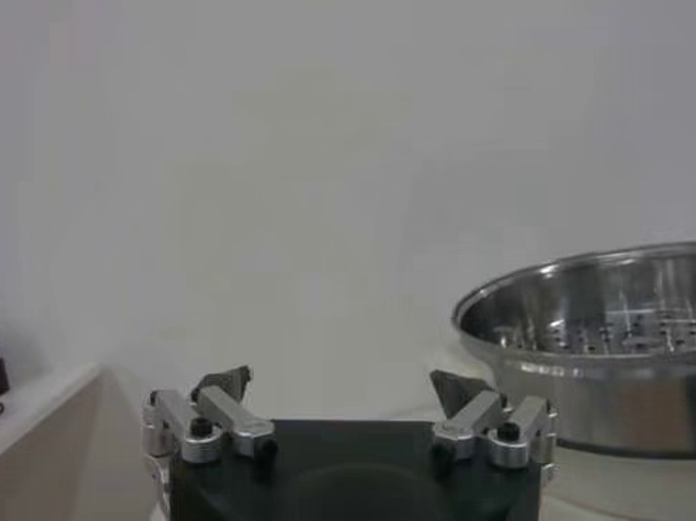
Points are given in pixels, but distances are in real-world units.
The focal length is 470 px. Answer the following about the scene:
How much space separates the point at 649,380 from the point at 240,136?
0.559 m

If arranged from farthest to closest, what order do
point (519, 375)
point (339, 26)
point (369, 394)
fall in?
point (369, 394) → point (339, 26) → point (519, 375)

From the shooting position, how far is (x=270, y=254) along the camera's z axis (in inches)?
27.13

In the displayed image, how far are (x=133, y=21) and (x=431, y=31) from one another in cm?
41.5

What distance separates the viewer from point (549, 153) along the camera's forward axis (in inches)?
26.48

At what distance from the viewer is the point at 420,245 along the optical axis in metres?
0.692

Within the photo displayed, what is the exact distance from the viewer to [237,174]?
0.670 metres

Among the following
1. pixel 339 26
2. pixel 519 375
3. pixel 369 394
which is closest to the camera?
pixel 519 375

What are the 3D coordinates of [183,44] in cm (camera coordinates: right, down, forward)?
(-23.1, -30.3, 64.1)

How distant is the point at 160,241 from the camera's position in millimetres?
682

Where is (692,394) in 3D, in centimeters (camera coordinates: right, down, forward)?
(21.6, 8.4, 30.1)

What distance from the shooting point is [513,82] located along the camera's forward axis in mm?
656

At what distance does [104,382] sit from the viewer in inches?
28.19

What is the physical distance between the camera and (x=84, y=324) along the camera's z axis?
698mm

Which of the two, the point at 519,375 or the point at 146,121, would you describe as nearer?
the point at 519,375

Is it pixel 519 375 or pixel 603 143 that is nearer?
pixel 519 375

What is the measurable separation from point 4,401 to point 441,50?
779 mm

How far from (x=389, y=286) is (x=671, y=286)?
342 mm

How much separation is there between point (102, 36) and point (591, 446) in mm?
748

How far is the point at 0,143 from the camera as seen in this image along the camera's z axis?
2.140 feet

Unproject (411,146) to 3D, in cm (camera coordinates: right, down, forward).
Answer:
(9.0, -16.2, 66.9)

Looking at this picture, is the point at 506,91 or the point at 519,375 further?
the point at 506,91

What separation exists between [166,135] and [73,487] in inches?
23.52
